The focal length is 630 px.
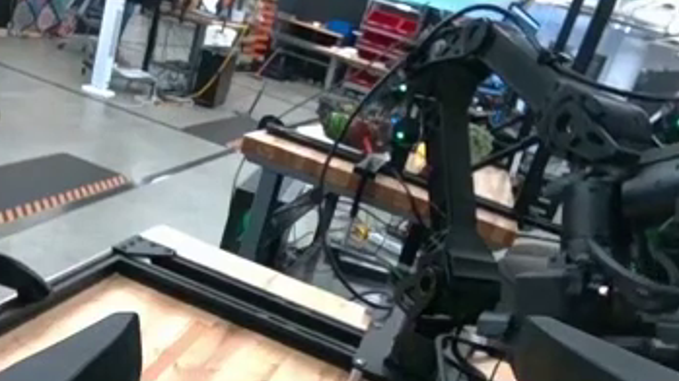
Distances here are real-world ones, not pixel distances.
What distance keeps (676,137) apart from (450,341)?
0.285m

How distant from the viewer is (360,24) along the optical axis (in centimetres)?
553.1

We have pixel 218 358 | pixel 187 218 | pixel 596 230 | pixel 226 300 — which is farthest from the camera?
pixel 187 218

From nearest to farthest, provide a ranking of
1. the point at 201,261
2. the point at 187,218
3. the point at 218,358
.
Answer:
the point at 218,358, the point at 201,261, the point at 187,218

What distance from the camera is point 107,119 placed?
482.5 cm

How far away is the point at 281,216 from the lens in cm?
213.8

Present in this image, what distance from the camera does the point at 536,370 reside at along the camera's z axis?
0.103 metres

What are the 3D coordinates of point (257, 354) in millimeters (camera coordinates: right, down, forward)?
(-89, 177, 664)

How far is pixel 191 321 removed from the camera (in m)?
0.688

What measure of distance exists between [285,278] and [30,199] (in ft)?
8.420

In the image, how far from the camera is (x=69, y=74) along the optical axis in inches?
223.19

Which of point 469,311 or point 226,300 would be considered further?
point 226,300

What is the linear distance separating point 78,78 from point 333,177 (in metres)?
4.753

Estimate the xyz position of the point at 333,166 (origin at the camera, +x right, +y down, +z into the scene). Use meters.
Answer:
(-0.020, -0.064, 1.743)

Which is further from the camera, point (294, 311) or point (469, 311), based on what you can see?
point (294, 311)

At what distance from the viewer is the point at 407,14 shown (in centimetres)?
539.8

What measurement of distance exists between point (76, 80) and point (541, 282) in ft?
18.863

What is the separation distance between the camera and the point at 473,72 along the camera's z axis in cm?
67.9

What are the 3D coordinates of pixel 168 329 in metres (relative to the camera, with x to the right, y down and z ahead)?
(-0.184, 0.149, 0.654)

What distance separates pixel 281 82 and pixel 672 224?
5.599m

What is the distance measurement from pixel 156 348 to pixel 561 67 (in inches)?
18.94

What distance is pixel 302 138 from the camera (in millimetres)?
1861
